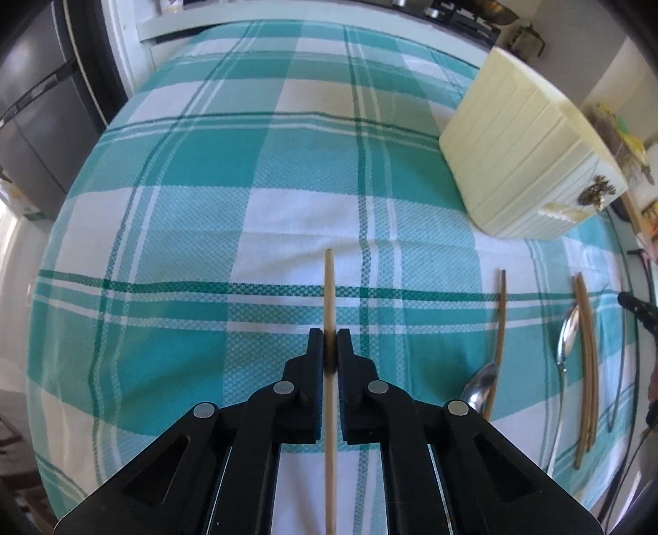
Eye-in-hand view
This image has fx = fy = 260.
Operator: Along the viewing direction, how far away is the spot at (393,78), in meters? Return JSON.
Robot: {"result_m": 0.272}
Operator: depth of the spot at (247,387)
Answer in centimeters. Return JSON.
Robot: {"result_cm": 12.5}
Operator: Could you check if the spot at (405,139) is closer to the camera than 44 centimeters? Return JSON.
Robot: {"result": true}
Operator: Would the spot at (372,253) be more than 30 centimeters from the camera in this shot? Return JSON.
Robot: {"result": false}
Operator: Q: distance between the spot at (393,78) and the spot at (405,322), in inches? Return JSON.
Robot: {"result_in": 12.4}
